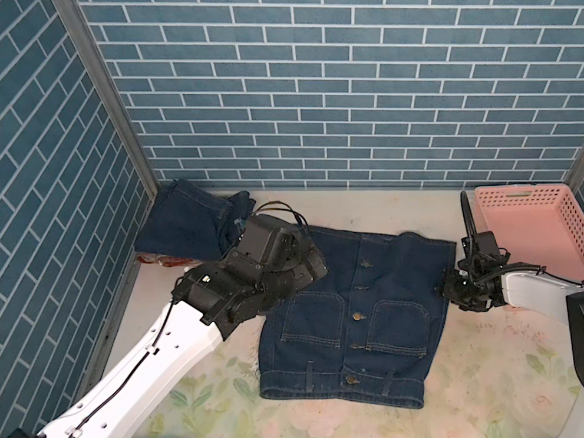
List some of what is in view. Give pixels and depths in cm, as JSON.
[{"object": "blue denim skirt", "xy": [185, 221], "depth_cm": 106.0}]
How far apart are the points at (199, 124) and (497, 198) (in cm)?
80.6
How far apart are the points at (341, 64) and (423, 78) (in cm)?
19.4
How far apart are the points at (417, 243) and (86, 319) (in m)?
0.778
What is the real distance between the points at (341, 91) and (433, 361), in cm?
65.0
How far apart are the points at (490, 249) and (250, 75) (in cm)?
65.7
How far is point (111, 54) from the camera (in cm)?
96.5
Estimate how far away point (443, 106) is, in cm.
106.9
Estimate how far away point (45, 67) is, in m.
0.823
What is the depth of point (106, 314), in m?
1.034
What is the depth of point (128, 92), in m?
1.042
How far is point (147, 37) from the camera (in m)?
0.940
